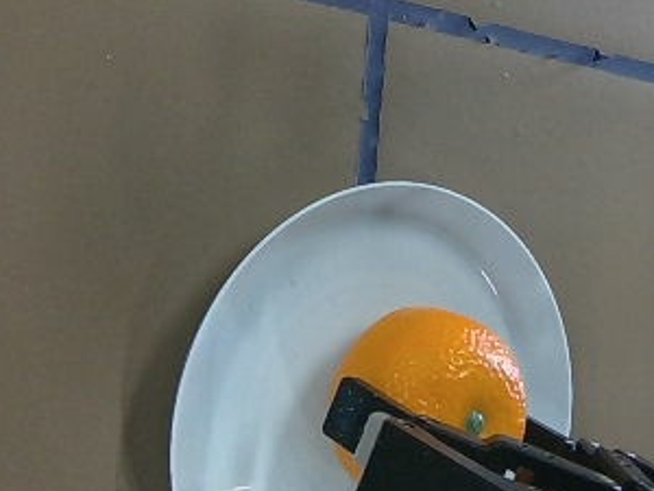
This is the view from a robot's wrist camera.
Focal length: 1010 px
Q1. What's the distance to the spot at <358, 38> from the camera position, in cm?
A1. 40.9 cm from the camera.

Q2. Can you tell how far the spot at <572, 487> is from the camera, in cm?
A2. Close to 30.4 cm.

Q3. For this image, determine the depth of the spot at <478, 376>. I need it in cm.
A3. Its depth is about 37.5 cm.

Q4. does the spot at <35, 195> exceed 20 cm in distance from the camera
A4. yes

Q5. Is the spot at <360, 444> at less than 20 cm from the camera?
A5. no

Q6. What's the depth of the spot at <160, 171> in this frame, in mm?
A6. 368 mm.

